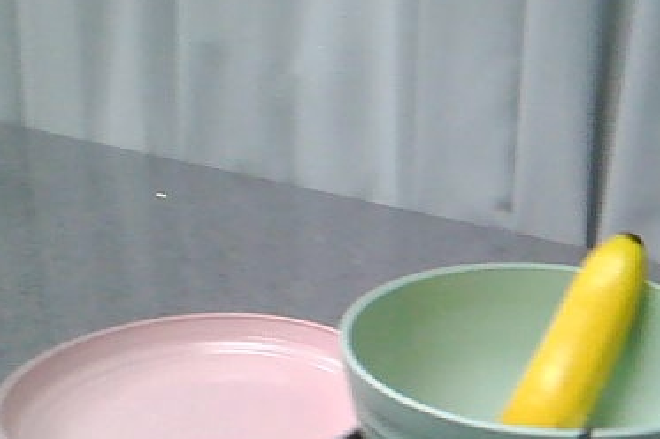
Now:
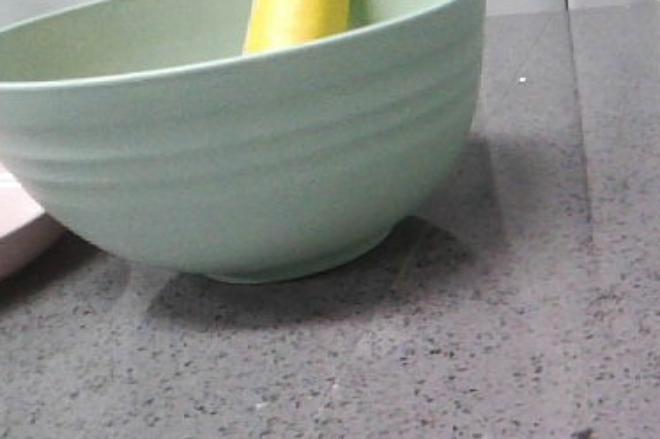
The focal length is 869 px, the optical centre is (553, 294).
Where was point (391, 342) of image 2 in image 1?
out of view
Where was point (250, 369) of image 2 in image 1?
out of view
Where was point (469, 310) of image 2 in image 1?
out of view
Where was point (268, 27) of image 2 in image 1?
[565, 331]
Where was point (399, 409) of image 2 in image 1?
out of view
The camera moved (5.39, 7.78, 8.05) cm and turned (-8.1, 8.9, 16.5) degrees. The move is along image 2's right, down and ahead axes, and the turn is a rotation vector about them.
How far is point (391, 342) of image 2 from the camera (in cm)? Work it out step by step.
Same point in image 1: out of view, so can't triangulate
Estimated depth ≈ 29.8 cm
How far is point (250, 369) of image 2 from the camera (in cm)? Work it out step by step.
Same point in image 1: out of view, so can't triangulate
Estimated depth ≈ 29.4 cm
